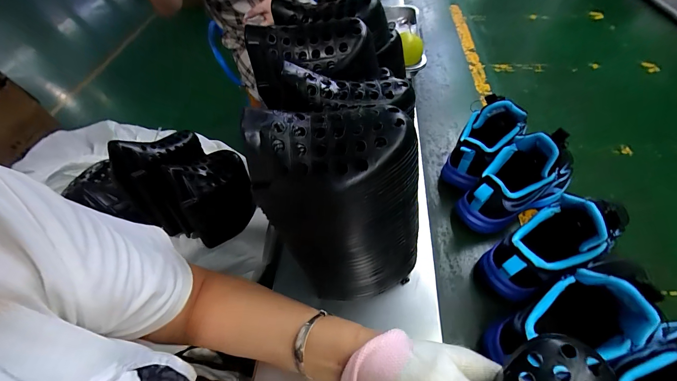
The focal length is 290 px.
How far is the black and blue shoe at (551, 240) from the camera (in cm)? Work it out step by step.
Edges: (492, 290), (618, 203)
Actual span across the view ~ 20.0 cm
Apparent span = sqrt((618 - 492)**2 + (290 - 203)**2) = 153 px
Depth = focal length * actual span / apparent span = 290 * 20.0 / 153 = 37.9 cm
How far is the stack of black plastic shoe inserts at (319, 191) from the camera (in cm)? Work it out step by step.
Edges: (338, 110), (336, 300)
Actual span across the view ~ 20.3 cm
Apparent span = sqrt((338 - 336)**2 + (300 - 110)**2) = 190 px
Depth = focal length * actual span / apparent span = 290 * 20.3 / 190 = 31.0 cm
